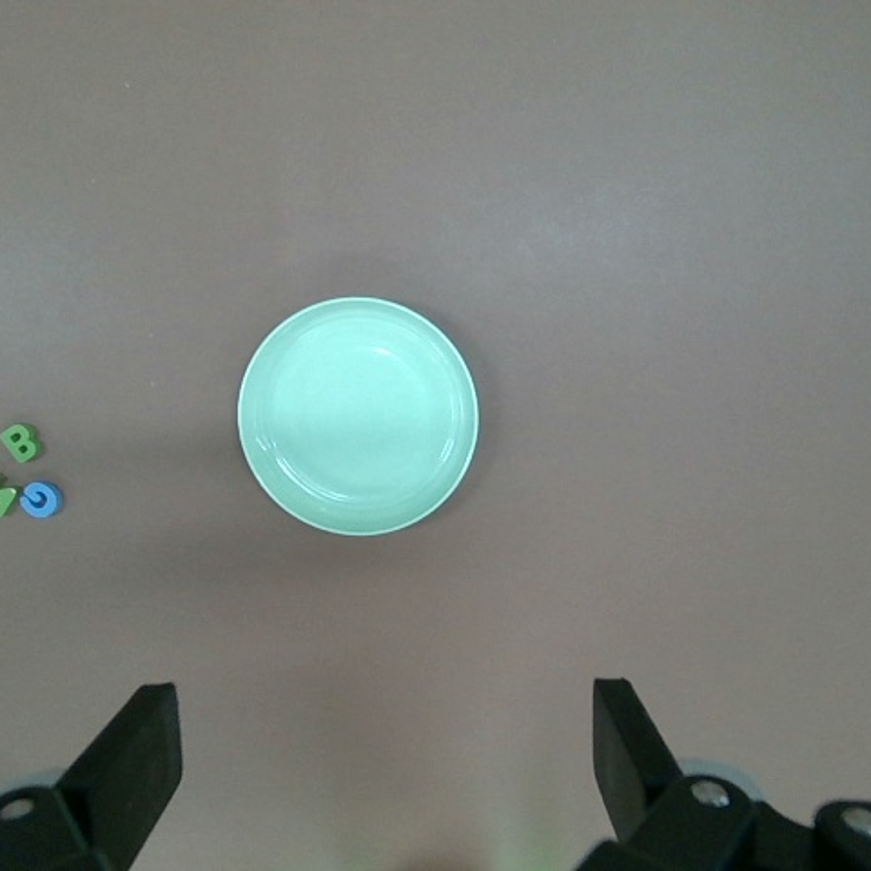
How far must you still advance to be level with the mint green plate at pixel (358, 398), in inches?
17.4 inches
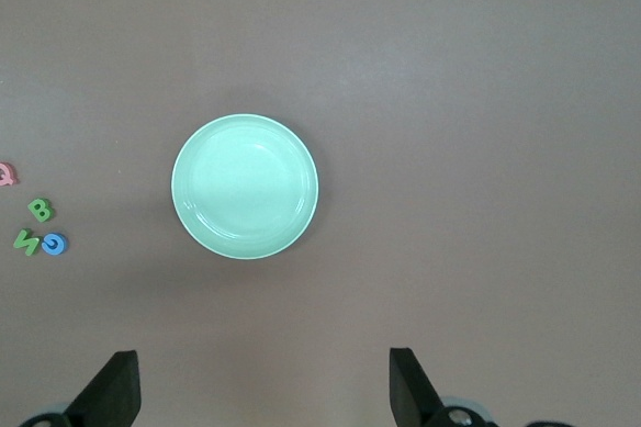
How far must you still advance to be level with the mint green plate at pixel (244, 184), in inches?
17.2 inches
